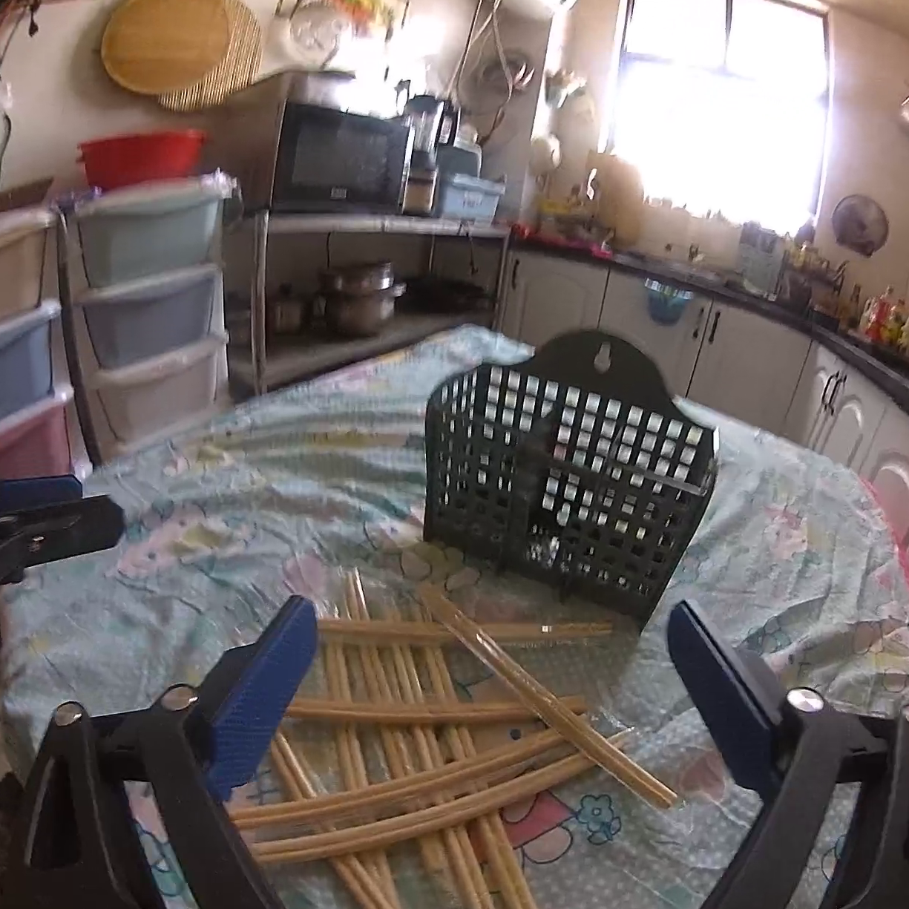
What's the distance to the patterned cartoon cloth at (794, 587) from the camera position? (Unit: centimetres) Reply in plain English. The distance from the camera to the patterned cartoon cloth at (794, 587) is 32.5 cm.
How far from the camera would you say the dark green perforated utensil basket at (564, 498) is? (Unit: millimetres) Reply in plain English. The camera is separated from the dark green perforated utensil basket at (564, 498) by 276 mm.
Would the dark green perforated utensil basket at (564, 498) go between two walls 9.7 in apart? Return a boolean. true
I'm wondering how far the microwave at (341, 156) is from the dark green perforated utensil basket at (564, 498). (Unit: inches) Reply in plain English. The estimated distance from the microwave at (341, 156) to the dark green perforated utensil basket at (564, 498) is 39.8 in.
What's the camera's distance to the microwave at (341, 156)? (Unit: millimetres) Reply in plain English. In camera coordinates, the microwave at (341, 156) has a depth of 817 mm.
